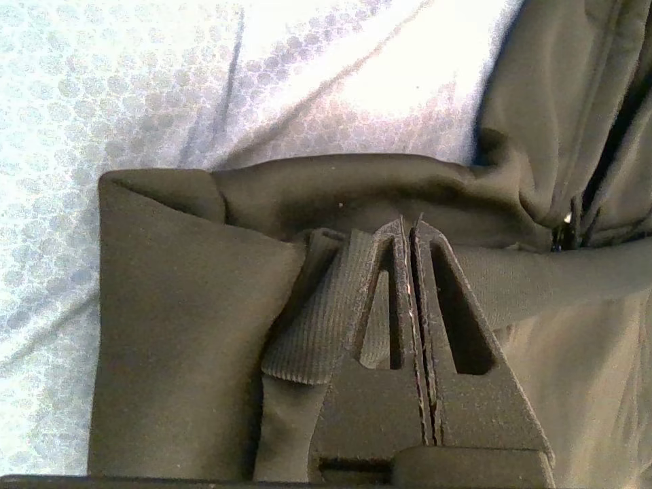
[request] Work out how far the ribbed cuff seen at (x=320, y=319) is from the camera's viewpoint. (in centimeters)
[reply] 16.4 cm.
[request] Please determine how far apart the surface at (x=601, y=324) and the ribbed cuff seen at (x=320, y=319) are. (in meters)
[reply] 0.250 m.
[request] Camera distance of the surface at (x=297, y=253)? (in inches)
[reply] 6.2 in.
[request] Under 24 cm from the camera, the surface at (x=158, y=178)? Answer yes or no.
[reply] Yes.
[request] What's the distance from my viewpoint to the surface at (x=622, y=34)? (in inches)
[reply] 10.7 in.
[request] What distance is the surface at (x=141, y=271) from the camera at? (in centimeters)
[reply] 14.5 cm.
